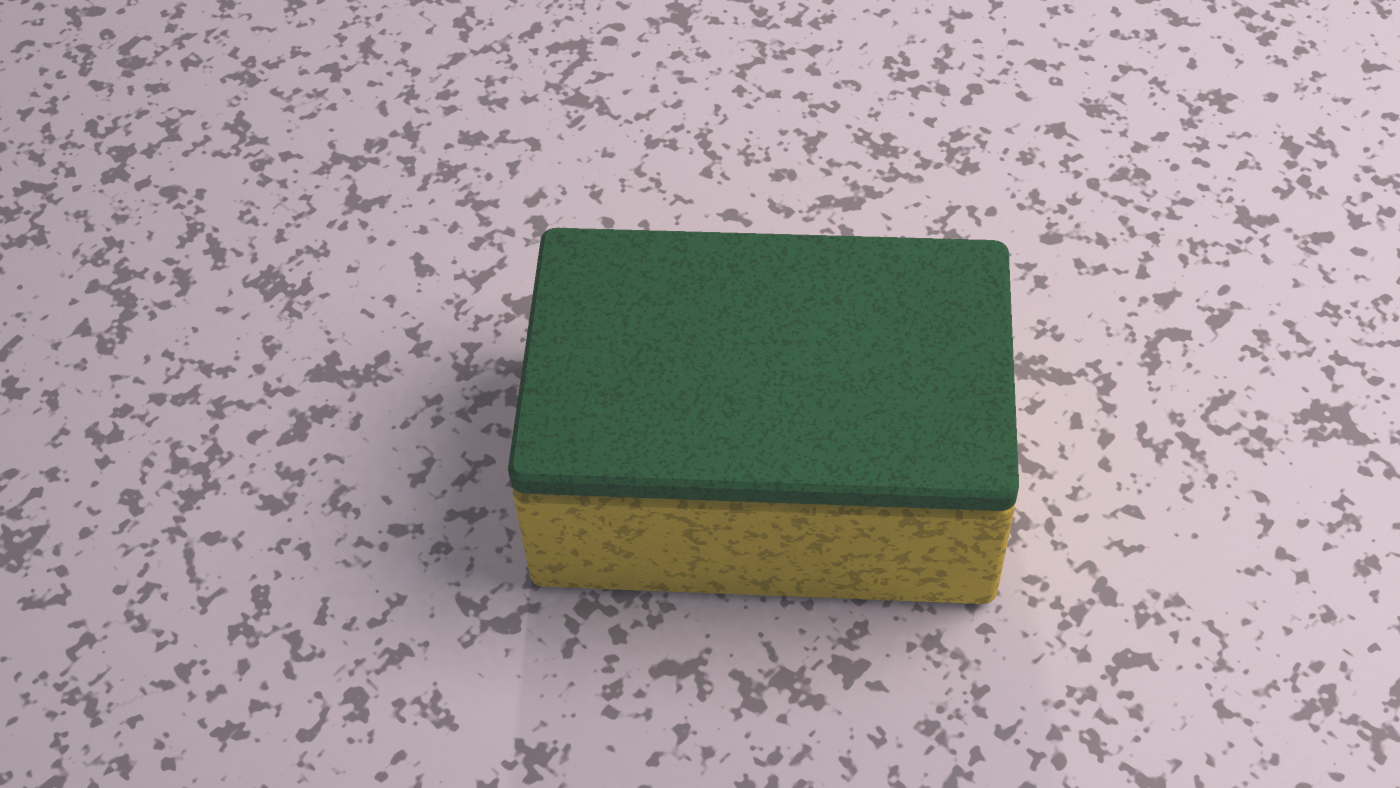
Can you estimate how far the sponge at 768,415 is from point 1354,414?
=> 0.13 meters
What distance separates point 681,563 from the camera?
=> 0.34 meters
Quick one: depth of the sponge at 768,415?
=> 0.33 meters
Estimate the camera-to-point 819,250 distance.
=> 0.35 meters
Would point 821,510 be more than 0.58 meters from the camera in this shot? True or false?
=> false
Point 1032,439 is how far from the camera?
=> 0.37 meters
